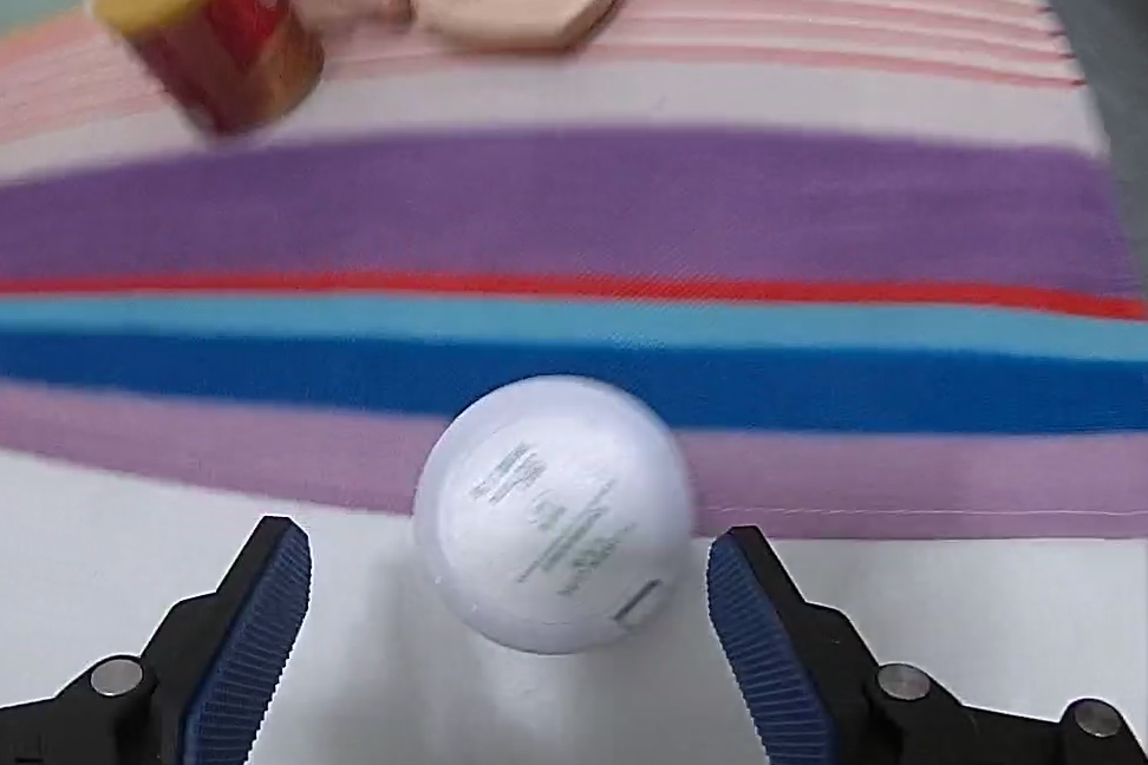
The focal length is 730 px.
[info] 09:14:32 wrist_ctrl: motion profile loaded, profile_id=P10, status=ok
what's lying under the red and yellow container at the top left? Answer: it's on a striped, colourful cloth.
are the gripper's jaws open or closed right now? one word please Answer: open
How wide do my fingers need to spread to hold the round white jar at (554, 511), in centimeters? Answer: 5.6 cm.
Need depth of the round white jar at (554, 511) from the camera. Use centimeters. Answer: 13.3 cm.
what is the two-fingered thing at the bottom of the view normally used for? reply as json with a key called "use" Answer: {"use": "gripping and picking up objects"}
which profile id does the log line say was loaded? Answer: profile P10
